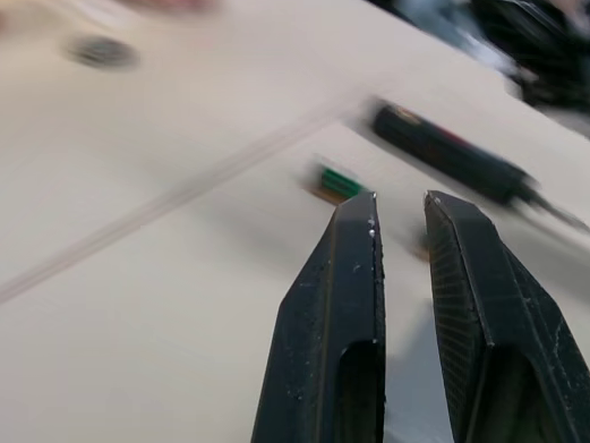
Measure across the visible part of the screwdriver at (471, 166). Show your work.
Real size: about 22.6 cm
Opposite edges: (374, 117), (587, 226)
Size in the image = sqrt((587 - 374)^2 + (226 - 117)^2) = 239 px
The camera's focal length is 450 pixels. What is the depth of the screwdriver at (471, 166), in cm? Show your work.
Depth = focal length * real size / size in the image = 450 * 22.6 / 239 = 42.6 cm
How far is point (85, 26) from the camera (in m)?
0.426
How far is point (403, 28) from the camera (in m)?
0.716
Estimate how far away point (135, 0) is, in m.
0.464
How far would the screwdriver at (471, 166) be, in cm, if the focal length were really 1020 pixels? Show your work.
Depth = focal length * real size / size in the image = 1020 * 22.6 / 239 = 96.5 cm
